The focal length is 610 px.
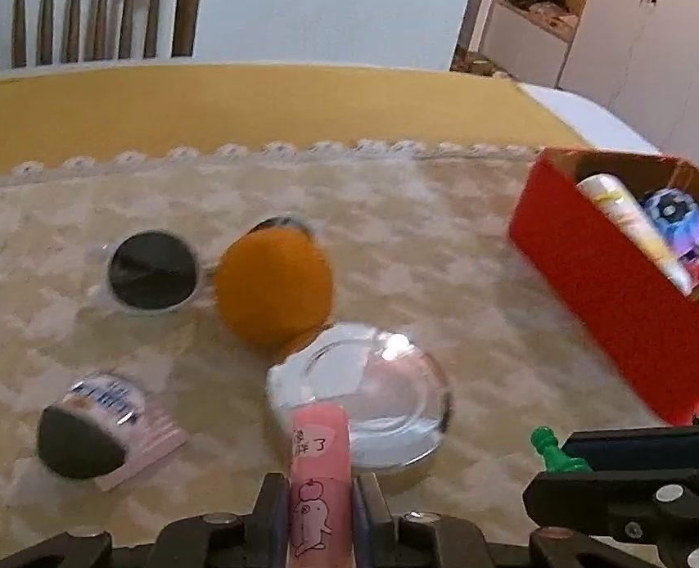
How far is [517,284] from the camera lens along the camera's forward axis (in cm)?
36.0

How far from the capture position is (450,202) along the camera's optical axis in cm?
41.6

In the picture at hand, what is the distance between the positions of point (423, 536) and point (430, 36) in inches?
56.33

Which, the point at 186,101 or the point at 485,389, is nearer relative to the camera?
the point at 485,389

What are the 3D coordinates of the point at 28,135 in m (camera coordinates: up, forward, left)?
(0.112, 0.390, 0.229)

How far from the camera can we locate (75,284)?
286 millimetres

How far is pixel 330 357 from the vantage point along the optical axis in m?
0.25

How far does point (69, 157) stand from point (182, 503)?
267mm

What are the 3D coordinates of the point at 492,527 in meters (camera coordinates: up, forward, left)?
(-0.097, 0.228, -0.058)

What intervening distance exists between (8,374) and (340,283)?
173 millimetres

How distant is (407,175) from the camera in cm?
43.3

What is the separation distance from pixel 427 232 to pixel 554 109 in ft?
1.13

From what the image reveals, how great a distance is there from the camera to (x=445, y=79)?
0.61 metres

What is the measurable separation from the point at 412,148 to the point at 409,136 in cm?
2.3

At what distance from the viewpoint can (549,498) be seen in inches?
6.15

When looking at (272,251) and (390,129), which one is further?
(390,129)

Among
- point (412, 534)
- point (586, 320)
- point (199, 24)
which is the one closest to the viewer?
point (412, 534)

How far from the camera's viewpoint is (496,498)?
0.24 meters

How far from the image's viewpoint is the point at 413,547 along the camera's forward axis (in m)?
0.10

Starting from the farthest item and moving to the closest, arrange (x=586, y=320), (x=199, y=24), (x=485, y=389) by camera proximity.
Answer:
(x=199, y=24) > (x=586, y=320) > (x=485, y=389)

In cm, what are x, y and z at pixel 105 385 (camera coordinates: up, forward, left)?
(-3.8, 21.8, 9.3)

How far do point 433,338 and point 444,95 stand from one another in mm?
345

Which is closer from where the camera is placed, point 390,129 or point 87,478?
point 87,478
